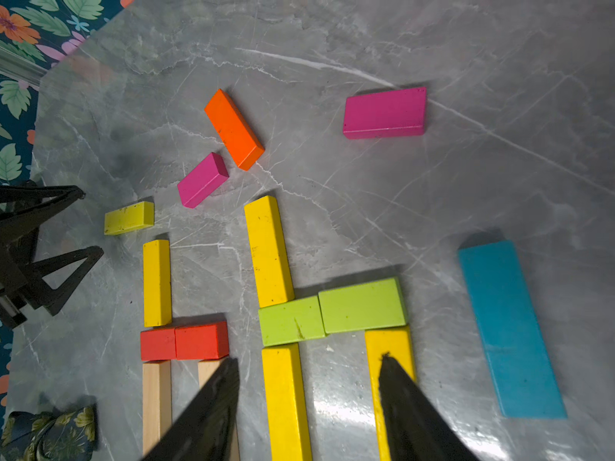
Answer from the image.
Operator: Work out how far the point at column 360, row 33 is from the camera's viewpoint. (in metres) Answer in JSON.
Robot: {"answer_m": 0.225}
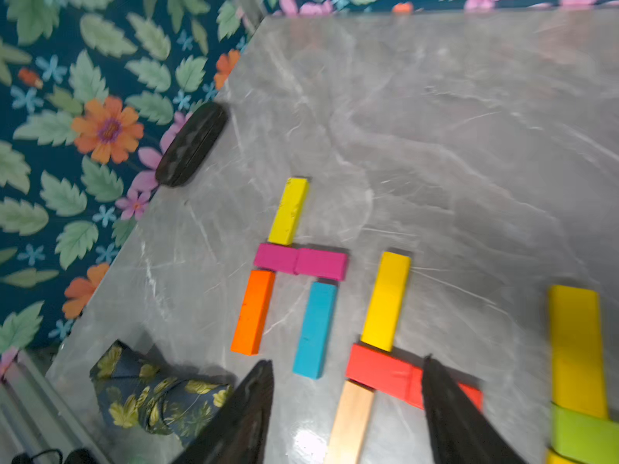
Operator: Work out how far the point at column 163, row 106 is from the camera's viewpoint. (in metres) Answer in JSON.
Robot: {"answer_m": 0.524}
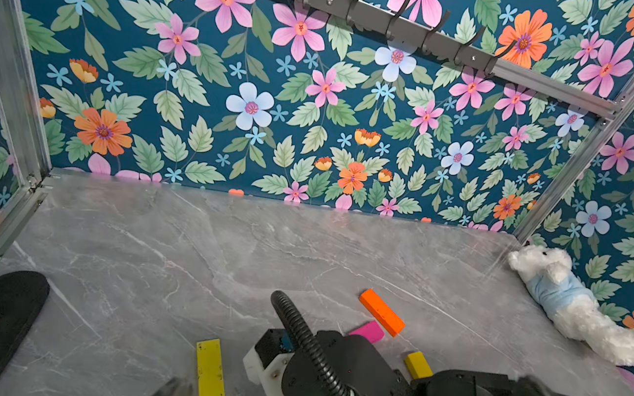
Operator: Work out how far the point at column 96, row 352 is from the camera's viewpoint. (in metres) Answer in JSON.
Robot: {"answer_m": 0.437}
